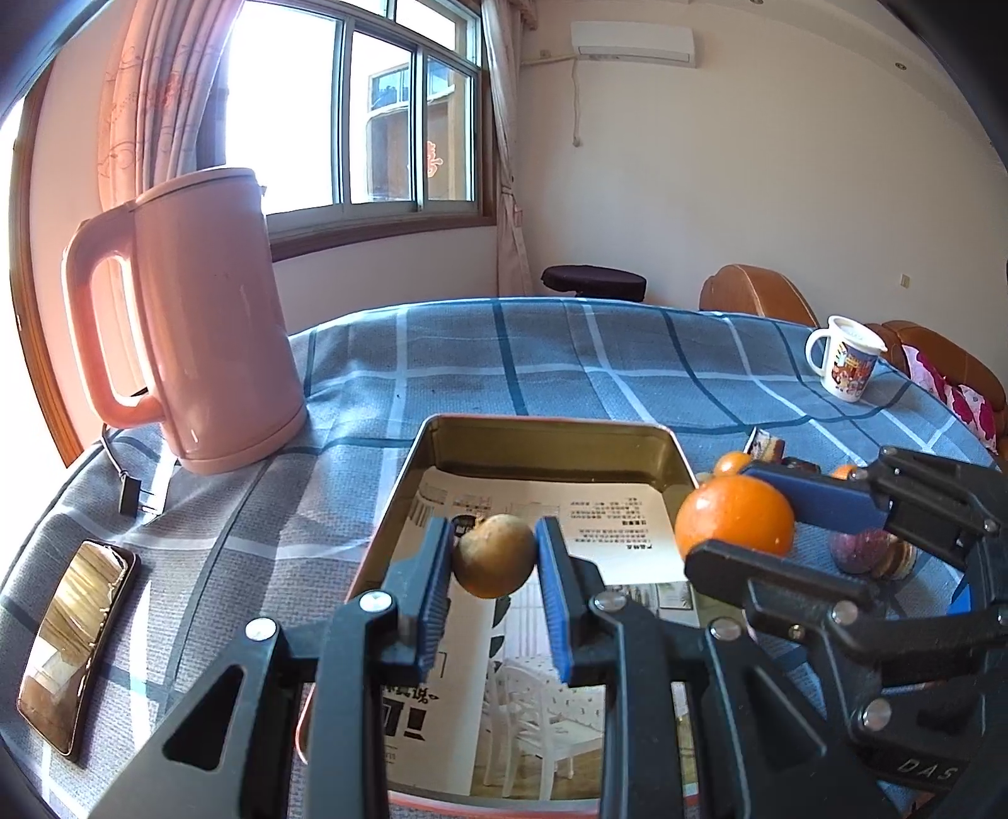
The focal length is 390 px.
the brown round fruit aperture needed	2.7cm
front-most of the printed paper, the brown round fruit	the brown round fruit
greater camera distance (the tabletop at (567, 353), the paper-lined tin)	the tabletop
